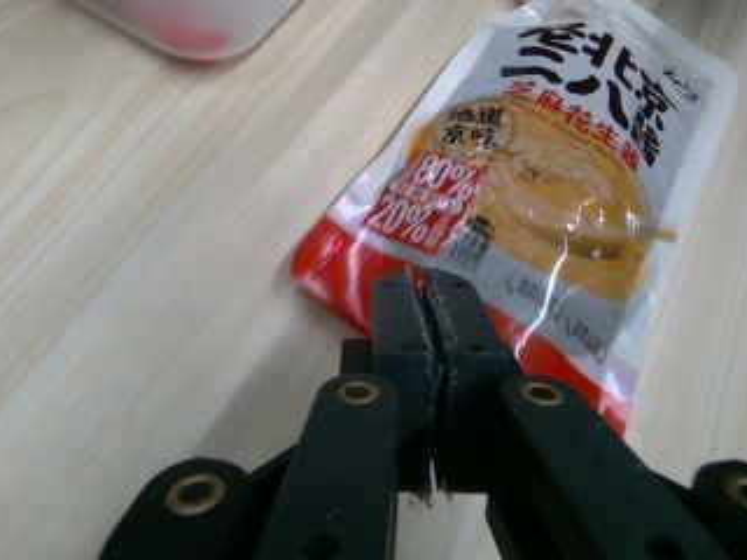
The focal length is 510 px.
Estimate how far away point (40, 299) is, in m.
0.124
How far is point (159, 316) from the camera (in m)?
0.127
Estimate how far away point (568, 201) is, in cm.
13.7
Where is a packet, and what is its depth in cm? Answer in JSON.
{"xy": [526, 190], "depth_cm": 13.6}
